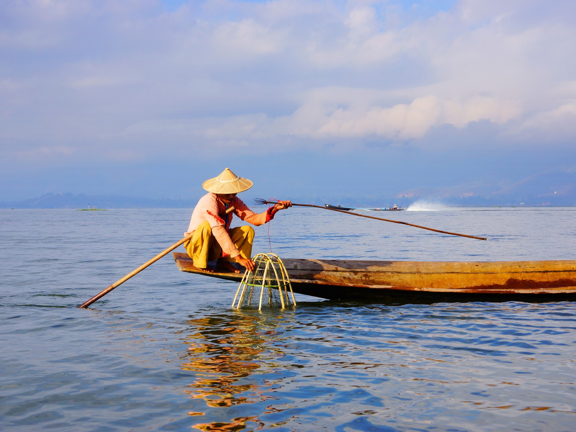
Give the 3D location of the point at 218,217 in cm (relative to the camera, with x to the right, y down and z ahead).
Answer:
(-101, 2, 669)

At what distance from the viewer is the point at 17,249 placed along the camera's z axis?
19.1 m

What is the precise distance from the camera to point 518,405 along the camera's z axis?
3.68m

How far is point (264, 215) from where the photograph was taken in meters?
6.82

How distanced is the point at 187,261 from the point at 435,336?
376cm

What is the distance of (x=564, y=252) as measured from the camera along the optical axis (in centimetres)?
1724

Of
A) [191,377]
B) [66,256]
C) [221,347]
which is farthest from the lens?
[66,256]

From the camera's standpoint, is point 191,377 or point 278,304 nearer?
point 191,377

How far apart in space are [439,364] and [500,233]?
28.4m

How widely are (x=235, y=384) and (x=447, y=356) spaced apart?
2.28 meters

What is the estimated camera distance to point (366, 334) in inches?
230

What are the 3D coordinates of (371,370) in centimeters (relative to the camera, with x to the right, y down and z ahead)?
(82, 152, 452)

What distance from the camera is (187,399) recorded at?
12.8 feet

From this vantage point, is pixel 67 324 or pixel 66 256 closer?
pixel 67 324

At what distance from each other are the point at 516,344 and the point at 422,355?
4.06 ft

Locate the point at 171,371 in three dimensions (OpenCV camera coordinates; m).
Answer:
(-1.15, 1.53, 4.57)

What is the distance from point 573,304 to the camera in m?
7.41

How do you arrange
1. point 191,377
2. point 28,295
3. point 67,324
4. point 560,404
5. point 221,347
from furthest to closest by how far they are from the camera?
point 28,295
point 67,324
point 221,347
point 191,377
point 560,404

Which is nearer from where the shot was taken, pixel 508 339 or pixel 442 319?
pixel 508 339

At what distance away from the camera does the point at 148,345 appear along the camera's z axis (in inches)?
216

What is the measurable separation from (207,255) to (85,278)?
20.1 feet

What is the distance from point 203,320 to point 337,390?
325 cm

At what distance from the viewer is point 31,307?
7.65 meters
